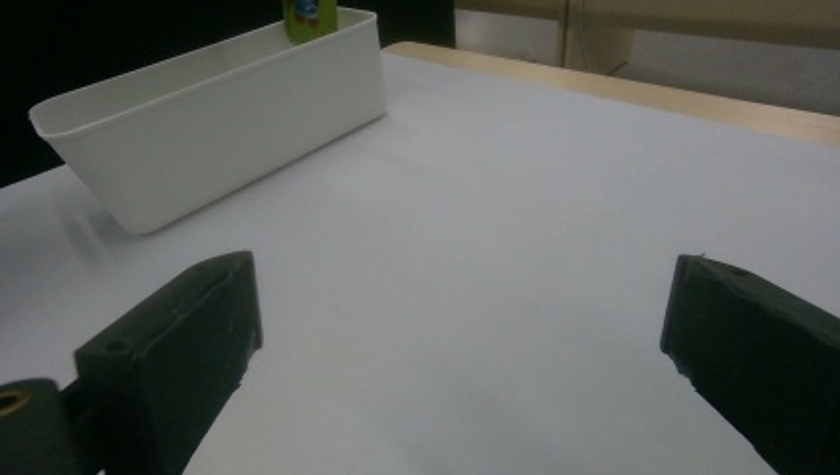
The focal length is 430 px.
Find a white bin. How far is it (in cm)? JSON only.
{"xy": [201, 119], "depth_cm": 32.1}
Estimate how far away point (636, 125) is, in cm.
36.7
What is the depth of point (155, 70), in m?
0.390
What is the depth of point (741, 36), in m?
1.355
